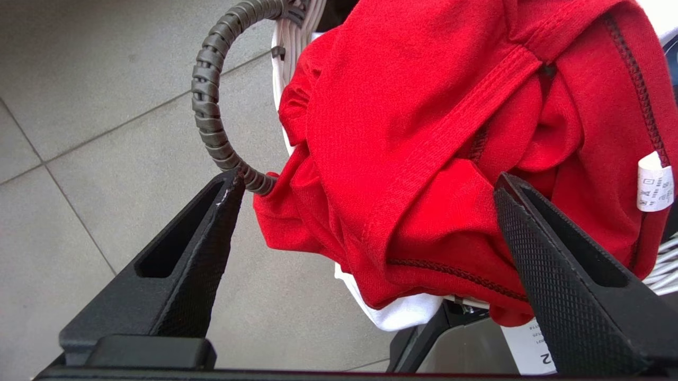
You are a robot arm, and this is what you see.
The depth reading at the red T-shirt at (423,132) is 151 mm.
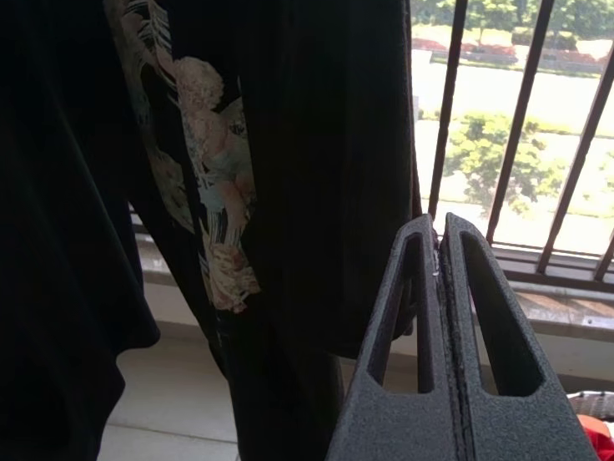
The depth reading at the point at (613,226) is 1047 mm.
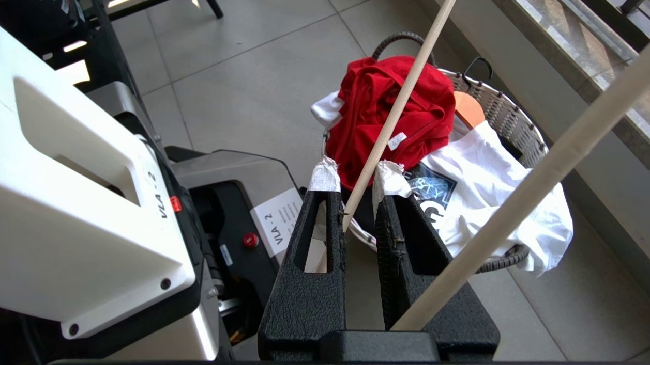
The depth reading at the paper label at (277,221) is 624 mm.
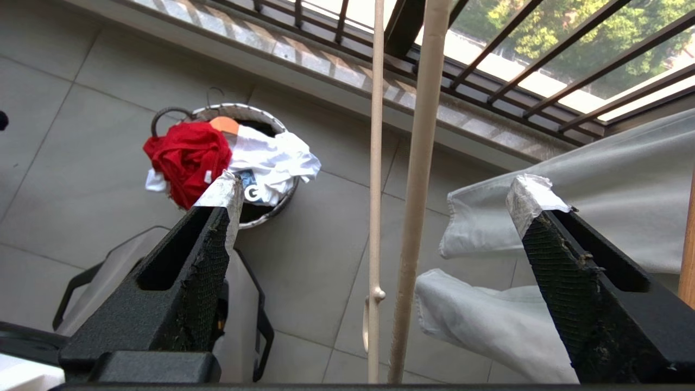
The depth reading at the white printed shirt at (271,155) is 961 mm.
